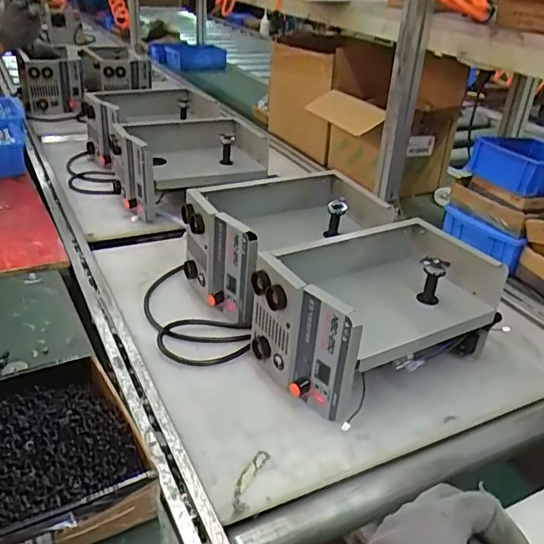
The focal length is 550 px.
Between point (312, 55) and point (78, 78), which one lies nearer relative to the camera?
point (312, 55)

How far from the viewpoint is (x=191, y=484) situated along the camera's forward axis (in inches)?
22.48

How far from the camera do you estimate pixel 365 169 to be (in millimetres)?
1251

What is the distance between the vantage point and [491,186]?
40.00 inches

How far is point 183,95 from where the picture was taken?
1406 mm

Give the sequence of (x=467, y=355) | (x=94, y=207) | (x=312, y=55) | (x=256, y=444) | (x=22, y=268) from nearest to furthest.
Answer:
1. (x=256, y=444)
2. (x=467, y=355)
3. (x=22, y=268)
4. (x=94, y=207)
5. (x=312, y=55)

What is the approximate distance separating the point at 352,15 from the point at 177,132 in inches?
20.29

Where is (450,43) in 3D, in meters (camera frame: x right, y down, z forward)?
(0.332, -0.426, 1.031)

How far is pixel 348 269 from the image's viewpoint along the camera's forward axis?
0.784 metres

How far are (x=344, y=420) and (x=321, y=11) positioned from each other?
111.4cm

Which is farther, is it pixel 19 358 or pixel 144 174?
pixel 144 174

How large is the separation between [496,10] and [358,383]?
2.201 feet

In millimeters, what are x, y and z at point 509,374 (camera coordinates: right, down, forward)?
(329, 141, 768)

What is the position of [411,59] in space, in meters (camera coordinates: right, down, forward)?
(0.267, -0.406, 1.060)

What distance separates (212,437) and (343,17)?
3.539 feet

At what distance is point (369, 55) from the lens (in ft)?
4.255

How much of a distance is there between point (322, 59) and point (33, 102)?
0.919 metres

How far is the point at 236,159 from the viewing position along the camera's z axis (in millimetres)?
1191

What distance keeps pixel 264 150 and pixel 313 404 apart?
62.8 cm

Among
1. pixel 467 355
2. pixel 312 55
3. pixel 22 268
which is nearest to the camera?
pixel 467 355

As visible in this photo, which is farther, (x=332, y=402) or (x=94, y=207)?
(x=94, y=207)

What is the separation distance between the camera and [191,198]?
0.836m

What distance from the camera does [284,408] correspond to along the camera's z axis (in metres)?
0.675
